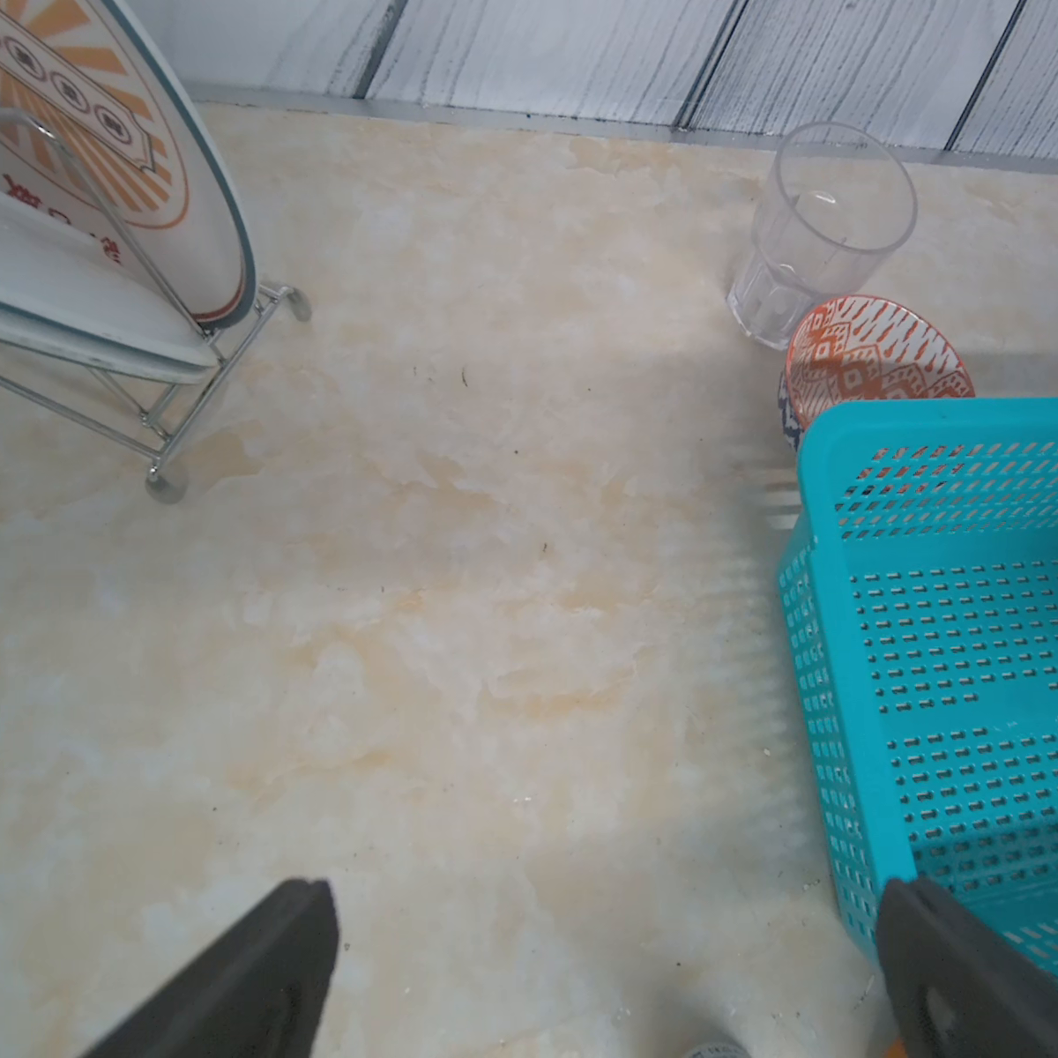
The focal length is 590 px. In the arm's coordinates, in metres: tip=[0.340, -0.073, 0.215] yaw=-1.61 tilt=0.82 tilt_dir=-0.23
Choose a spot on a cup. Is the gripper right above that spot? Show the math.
Cup: pixel (800, 266)
Where the gripper would land: (505, 812)
Gap right in the picture ≈ 0.145 m
Gap up in the picture ≈ 0.259 m
Picture right, in the arm's axes = (cos(yaw), sin(yaw)) = (cos(-1.61), sin(-1.61)) = (-0.039, -0.999)
Picture up, in the arm's axes = (-sin(yaw), cos(yaw)) = (0.999, -0.039)
Move = gap right × picture right + gap up × picture up = 0.145 × (-0.039, -0.999) + 0.259 × (0.999, -0.039) = (0.253, -0.155) m
New position = tip + move = (0.340, -0.073) + (0.253, -0.155) = (0.593, -0.228) m
Length of the move = √(0.253² + (-0.155)²) = 0.297 m
Lined up (within 0.02 m)? 0.297 ≥ 0.02, so no
